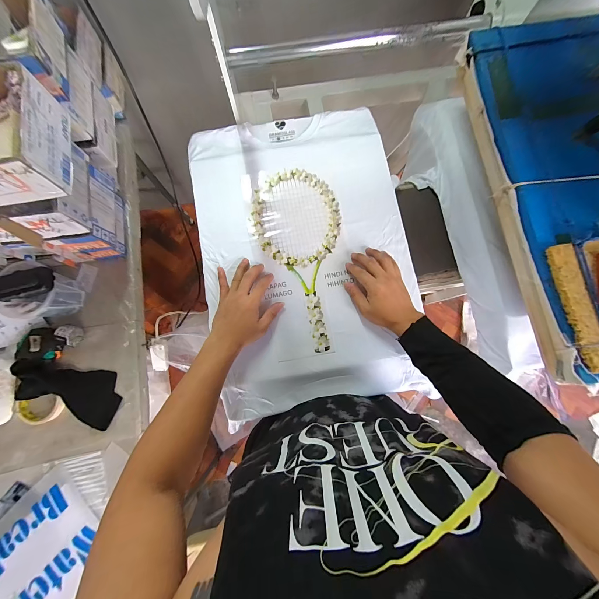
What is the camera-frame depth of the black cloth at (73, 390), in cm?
57.8
